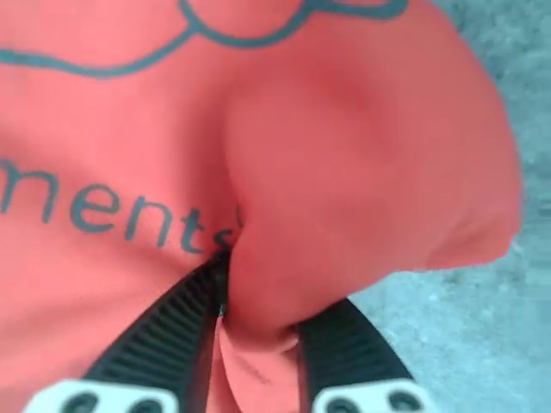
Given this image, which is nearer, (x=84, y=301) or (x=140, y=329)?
(x=140, y=329)

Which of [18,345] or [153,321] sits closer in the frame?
[153,321]

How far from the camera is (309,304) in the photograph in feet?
0.366

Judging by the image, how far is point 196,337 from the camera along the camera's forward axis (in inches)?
3.70

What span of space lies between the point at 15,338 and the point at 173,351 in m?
0.092

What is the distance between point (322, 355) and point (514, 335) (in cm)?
9.5

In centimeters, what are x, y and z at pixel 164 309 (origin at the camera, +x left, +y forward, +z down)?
(3.1, 10.1, 2.6)

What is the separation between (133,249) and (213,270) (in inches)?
1.40

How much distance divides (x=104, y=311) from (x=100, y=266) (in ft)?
0.058

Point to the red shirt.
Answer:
(362,129)

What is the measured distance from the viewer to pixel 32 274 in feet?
0.446

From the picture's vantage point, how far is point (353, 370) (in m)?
0.084

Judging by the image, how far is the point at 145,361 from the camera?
8.4cm

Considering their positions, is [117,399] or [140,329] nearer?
[117,399]

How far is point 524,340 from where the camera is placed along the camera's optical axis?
0.475 ft

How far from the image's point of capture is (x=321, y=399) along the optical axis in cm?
7.4

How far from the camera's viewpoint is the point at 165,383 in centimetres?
8.0

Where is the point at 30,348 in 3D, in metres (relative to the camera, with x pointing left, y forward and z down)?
(0.094, 0.144, 0.052)
